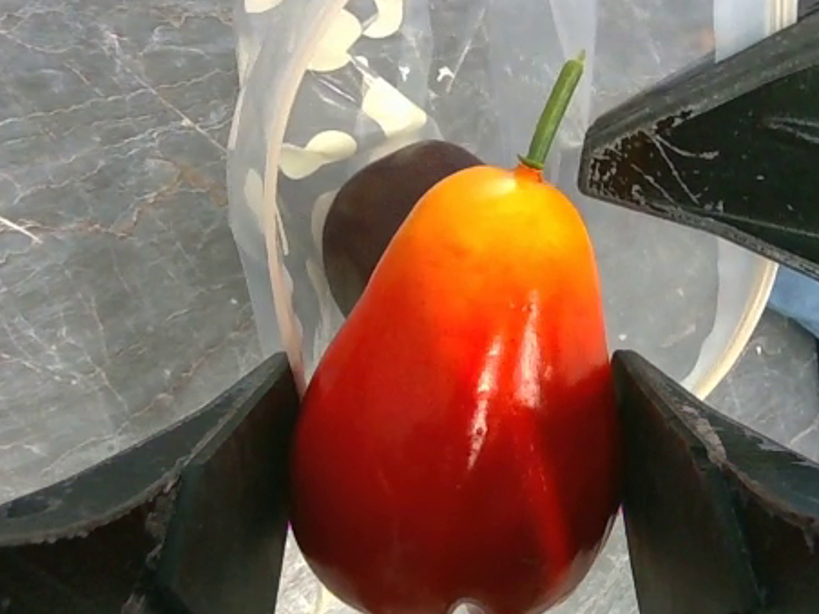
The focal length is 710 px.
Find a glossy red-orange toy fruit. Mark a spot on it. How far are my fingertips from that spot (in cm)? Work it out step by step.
Where the fingertips would meet: pixel (456, 367), depth ~ 14.9 cm
Glossy red-orange toy fruit: pixel (453, 457), depth ~ 10.7 cm
Forward = object depth - fingertip depth = 10.7 - 14.9 = -4.2 cm
Right of the fingertips ~ 0.0 cm
Down from the fingertips ~ 0.8 cm
Straight-line distance = sqrt(forward**2 + right**2 + down**2) = sqrt((-4.2)**2 + 0.0**2 + 0.8**2) = 4.3 cm
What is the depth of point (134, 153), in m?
0.289
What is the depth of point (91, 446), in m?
0.263
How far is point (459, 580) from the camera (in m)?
0.108
